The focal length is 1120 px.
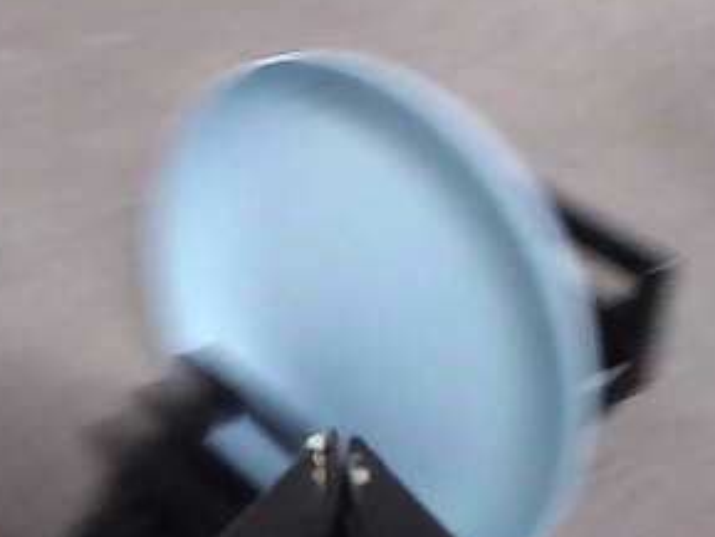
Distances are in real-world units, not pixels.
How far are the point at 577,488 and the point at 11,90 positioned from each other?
417 millimetres

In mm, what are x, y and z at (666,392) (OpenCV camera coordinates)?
(140, 56, 513)

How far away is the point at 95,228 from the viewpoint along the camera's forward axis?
0.599m

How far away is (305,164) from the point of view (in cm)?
43.7

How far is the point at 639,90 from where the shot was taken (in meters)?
0.657

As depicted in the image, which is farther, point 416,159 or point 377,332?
point 377,332

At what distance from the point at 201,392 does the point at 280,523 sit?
0.338 metres

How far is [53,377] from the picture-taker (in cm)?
53.5

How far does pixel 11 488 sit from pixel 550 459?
248 millimetres

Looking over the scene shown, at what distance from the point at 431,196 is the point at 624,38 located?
13.21 inches

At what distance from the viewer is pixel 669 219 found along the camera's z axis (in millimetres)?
586

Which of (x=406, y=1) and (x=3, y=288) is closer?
(x=3, y=288)

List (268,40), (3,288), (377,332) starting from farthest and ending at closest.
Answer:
(268,40) → (3,288) → (377,332)

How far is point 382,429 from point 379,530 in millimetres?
337

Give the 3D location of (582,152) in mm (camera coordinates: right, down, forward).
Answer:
(125, -65, 623)

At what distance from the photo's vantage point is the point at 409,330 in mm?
427

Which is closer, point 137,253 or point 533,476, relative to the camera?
point 533,476

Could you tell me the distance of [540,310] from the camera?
382 mm

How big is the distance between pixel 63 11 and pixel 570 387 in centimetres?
49.4

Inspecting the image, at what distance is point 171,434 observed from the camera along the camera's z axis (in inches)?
16.77

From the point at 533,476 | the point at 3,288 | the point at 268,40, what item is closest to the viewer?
the point at 533,476

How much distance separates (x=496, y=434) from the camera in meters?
0.405

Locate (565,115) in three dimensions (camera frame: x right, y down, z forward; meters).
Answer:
(0.119, -0.088, 0.644)
